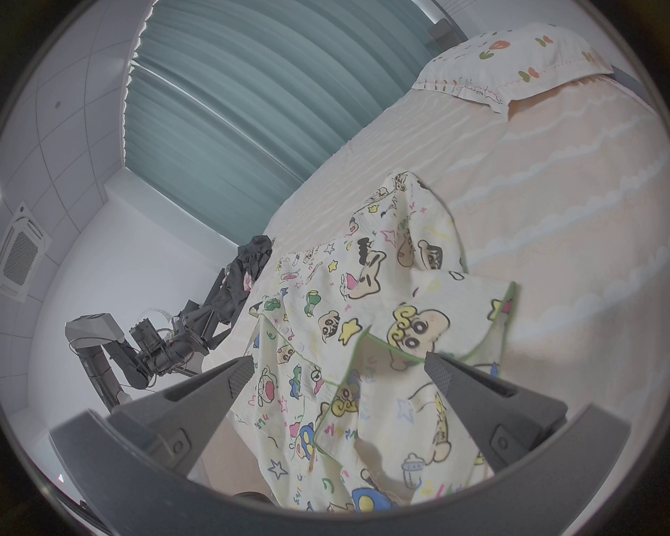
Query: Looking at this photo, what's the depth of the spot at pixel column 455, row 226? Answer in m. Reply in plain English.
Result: The distance between the lens and the spot at pixel column 455, row 226 is 0.173 metres.
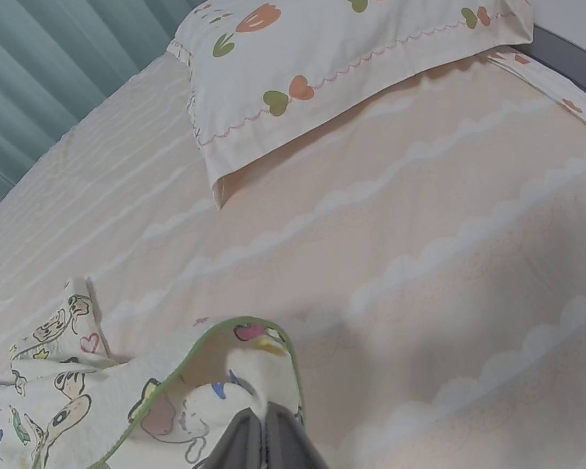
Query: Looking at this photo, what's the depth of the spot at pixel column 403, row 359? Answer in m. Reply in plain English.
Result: The distance between the lens and the spot at pixel column 403, row 359 is 0.139 metres.
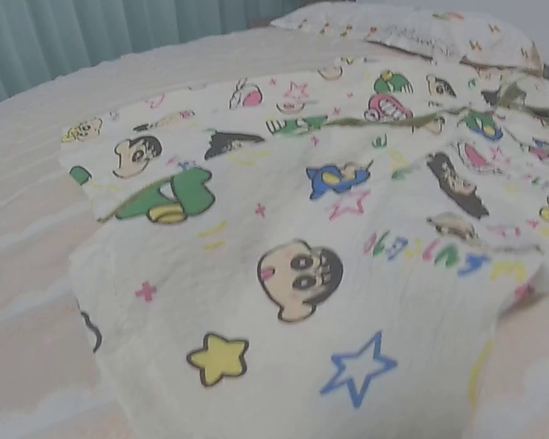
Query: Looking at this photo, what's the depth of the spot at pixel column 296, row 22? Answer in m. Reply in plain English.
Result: The distance between the lens and the spot at pixel column 296, row 22 is 1.028 metres.
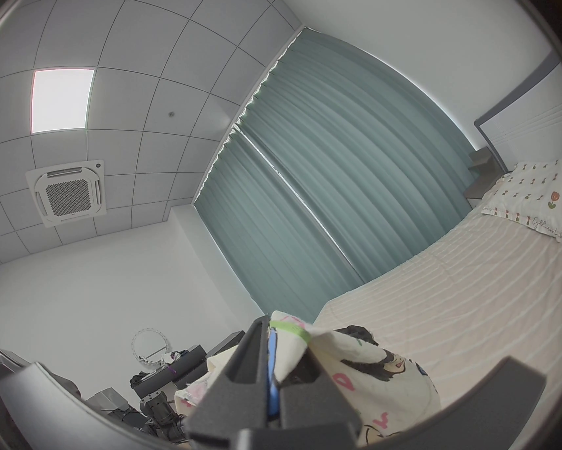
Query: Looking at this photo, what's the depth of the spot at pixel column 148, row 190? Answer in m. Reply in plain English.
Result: The distance between the lens and the spot at pixel column 148, row 190 is 2.030 metres.
